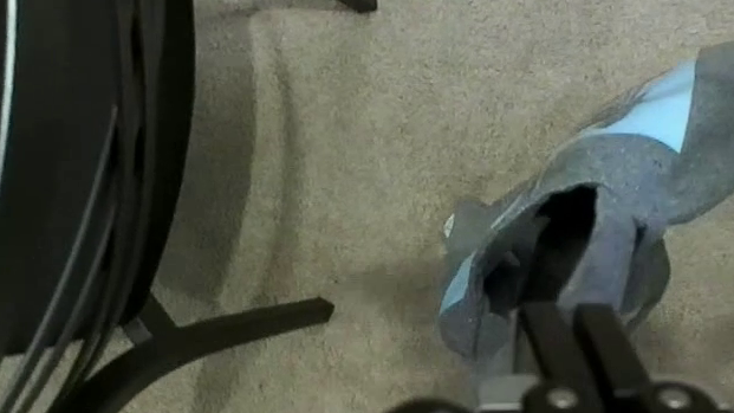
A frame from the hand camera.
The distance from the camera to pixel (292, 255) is 1155 millimetres.
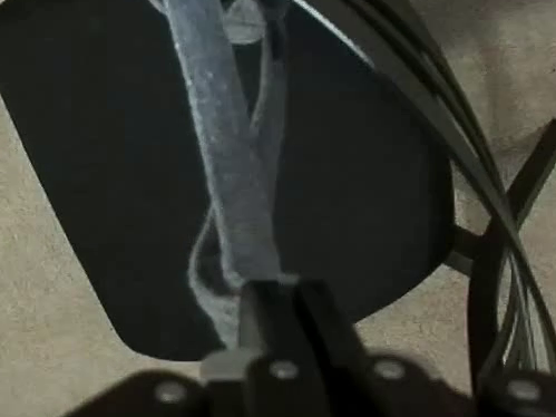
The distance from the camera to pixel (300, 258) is 832 millimetres.
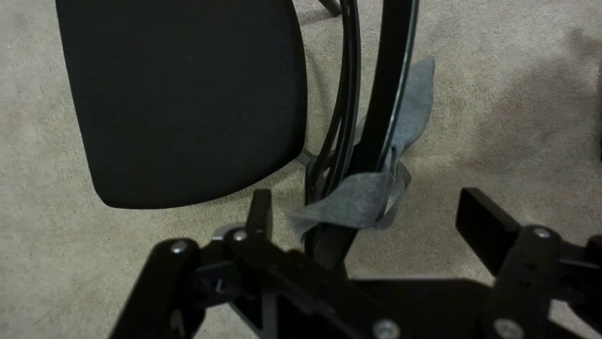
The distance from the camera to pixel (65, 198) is 1251 millimetres.
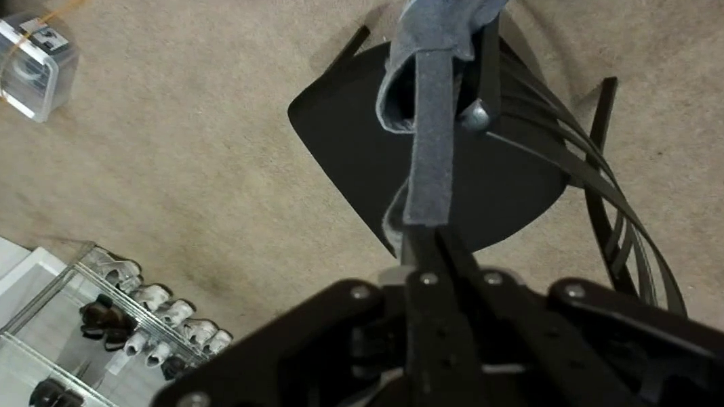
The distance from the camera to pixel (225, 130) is 1659 millimetres.
